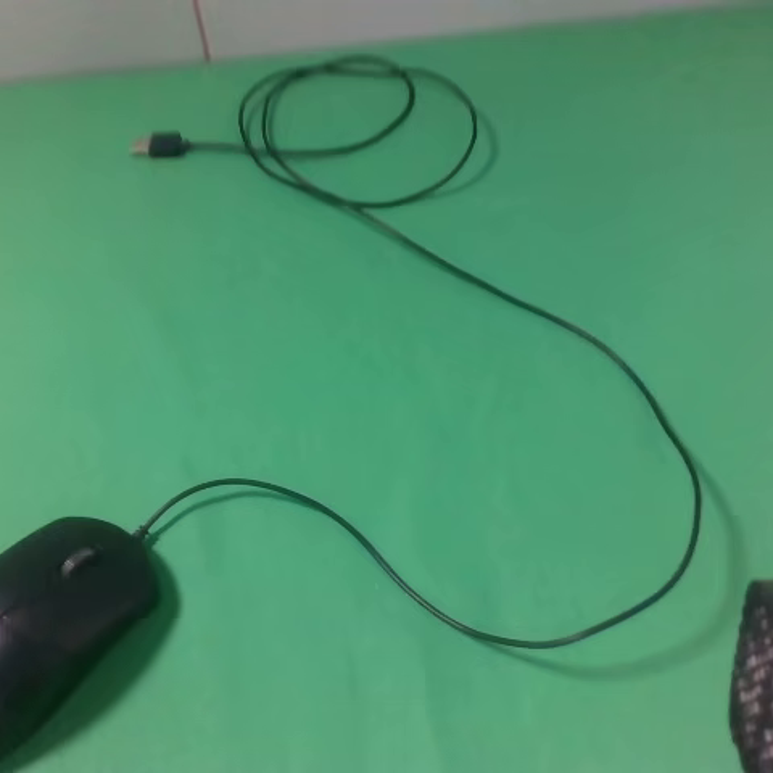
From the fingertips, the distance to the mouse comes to 28.6 cm.
